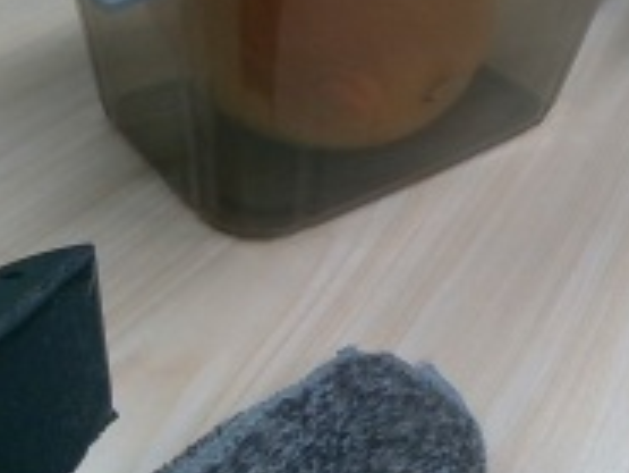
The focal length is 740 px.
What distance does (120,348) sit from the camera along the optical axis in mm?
242

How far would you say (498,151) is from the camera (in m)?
0.339

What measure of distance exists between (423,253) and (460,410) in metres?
0.093

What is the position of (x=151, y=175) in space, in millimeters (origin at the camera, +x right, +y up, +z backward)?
(-66, 25, -310)

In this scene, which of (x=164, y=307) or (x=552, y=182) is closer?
(x=164, y=307)

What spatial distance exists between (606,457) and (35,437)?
191mm

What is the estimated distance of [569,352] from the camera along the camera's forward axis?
250 mm

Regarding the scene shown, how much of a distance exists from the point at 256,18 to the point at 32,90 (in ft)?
0.579

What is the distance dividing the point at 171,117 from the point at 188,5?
0.057 meters

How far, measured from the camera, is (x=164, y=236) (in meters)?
0.282

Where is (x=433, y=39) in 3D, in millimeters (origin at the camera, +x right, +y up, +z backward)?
(43, 71, -262)

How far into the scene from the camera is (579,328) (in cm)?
25.9

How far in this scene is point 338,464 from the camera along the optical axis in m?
0.194

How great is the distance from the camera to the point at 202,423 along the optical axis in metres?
0.223

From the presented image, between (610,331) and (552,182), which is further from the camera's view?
(552,182)

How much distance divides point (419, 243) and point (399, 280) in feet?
0.078

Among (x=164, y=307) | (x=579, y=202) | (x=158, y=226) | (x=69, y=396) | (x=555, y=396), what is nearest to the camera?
(x=69, y=396)

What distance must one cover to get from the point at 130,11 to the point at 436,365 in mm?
158

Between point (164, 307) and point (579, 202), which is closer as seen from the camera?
point (164, 307)

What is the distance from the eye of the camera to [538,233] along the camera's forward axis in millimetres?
296

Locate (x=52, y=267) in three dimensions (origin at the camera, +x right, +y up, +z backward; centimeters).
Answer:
(-2.9, -0.3, -8.5)

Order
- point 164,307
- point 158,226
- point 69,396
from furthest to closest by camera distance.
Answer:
point 158,226 > point 164,307 > point 69,396

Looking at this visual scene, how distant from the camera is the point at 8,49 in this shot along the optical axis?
0.377m
